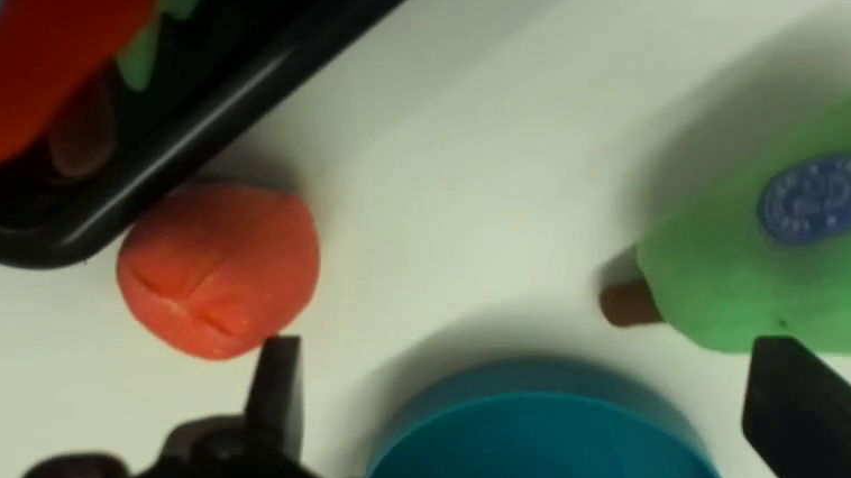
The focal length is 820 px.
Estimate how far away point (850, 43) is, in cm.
19.8
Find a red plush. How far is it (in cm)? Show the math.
Pixel: (219, 262)
Endpoints: (117, 271), (318, 271)
Apparent size = 318 - 117 = 201 px
Real size: about 5.1 cm
Depth = focal length * real size / apparent size = 820 * 5.1 / 201 = 20.8 cm
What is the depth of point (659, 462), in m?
0.25
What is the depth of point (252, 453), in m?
0.11
